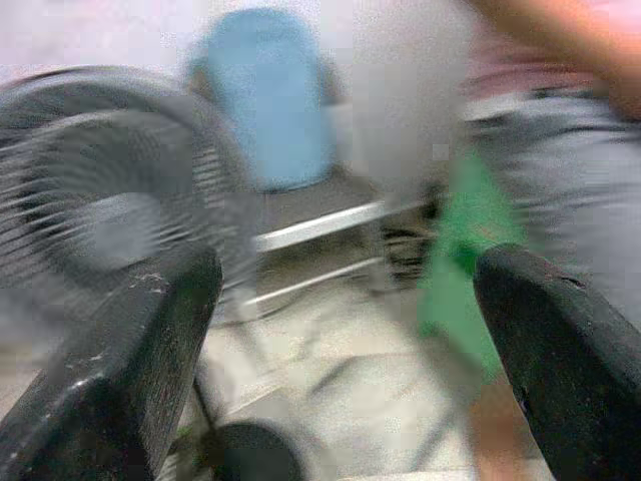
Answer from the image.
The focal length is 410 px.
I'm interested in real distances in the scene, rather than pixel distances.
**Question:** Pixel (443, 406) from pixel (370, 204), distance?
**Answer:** Approx. 493 mm

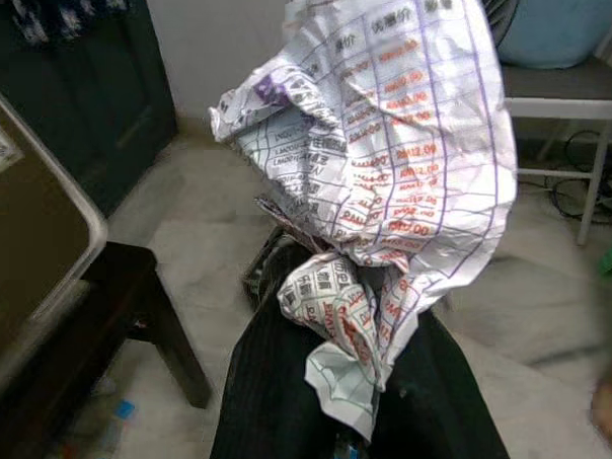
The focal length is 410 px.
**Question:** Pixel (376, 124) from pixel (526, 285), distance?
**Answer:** Approx. 1049 mm

